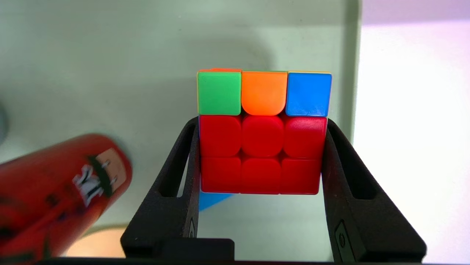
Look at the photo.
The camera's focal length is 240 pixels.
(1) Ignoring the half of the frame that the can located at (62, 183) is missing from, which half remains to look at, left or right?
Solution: left
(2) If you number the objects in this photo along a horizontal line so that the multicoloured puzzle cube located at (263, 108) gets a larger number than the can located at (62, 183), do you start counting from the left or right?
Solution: left
